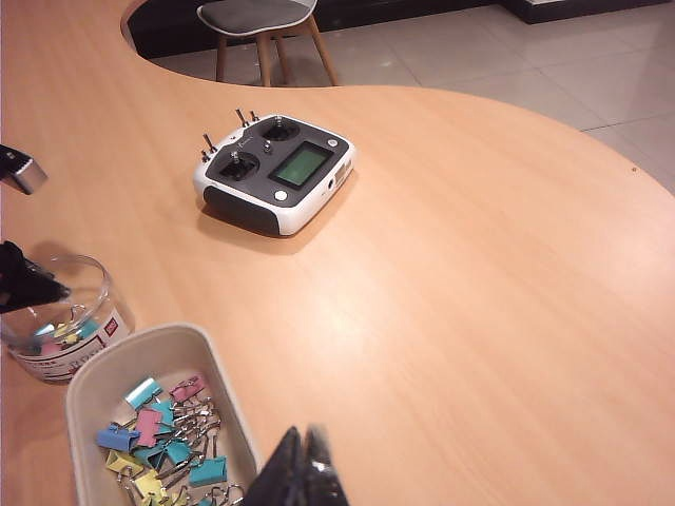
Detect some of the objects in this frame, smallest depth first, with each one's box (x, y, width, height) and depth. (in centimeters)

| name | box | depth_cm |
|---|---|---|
| colorful binder clip | [132, 470, 36, 30] | 35.1 |
| colorful binder clip | [96, 424, 44, 29] | 35.5 |
| colorful binder clip | [189, 456, 38, 31] | 35.6 |
| colorful binder clip | [105, 450, 38, 25] | 35.8 |
| colorful binder clip | [133, 444, 34, 25] | 36.2 |
| colorful binder clip | [166, 441, 25, 24] | 36.6 |
| colorful binder clip | [135, 408, 27, 39] | 37.4 |
| colorful binder clip | [148, 401, 27, 33] | 38.8 |
| clear plastic jar | [0, 255, 135, 127] | 39.7 |
| colorful binder clip | [40, 342, 22, 14] | 40.0 |
| colorful binder clip | [124, 377, 38, 33] | 40.6 |
| colorful binder clip | [170, 374, 36, 29] | 40.8 |
| colorful binder clip | [77, 318, 21, 21] | 41.2 |
| beige plastic tray | [65, 324, 194, 182] | 41.7 |
| white remote controller | [193, 110, 163, 126] | 56.4 |

